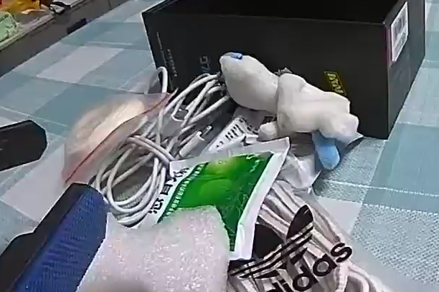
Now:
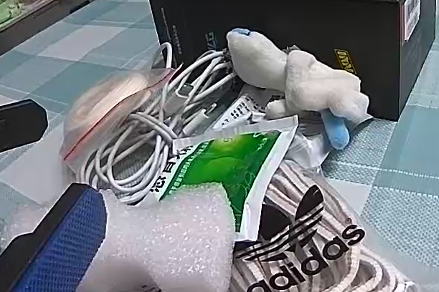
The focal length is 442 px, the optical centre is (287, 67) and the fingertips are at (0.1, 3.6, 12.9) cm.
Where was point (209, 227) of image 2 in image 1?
[204, 248]
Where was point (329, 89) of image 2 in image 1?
[319, 111]
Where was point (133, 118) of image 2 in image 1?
[130, 141]
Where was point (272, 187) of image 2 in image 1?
[265, 208]
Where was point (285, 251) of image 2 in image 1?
[278, 268]
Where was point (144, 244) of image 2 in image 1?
[144, 264]
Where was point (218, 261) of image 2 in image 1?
[213, 279]
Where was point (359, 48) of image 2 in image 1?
[348, 70]
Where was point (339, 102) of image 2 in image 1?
[329, 124]
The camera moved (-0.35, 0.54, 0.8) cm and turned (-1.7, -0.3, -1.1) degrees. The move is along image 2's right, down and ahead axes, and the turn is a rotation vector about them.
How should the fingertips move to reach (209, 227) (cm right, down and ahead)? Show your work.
Match in image 1: (204, 248)
Lens distortion: too large to triangulate
Depth by eye ≈ 13.0 cm
Right of the camera ≈ -2.5 cm
Down from the camera ≈ 5.0 cm
Offset = (right, down, depth) − fingertips = (-2.5, 5.0, 13.0) − (0.1, 3.6, 12.9) = (-2.6, 1.4, 0.1) cm
If I closed now, would that point be between the fingertips? maybe
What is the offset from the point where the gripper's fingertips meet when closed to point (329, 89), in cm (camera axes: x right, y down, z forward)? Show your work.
Match in image 1: (319, 111)
Lens distortion: small
Without the rotation = (319, 111) rotated by (1.7, 0.3, 1.1) degrees = (321, 98)
Shift in y = 98 − 89 = 9 px, too small to triangulate
Depth by eye ≈ 21.5 cm
Right of the camera = (x − centre x) × depth / focal length = (329 − 287) × 21.5 / 442 = 2.0 cm
Down from the camera = (y − centre y) × depth / focal length = (89 − 67) × 21.5 / 442 = 1.1 cm
Offset = (right, down, depth) − fingertips = (2.0, 1.1, 21.5) − (0.1, 3.6, 12.9) = (1.9, -2.5, 8.6) cm
If I closed now, would that point be between the fingertips? no
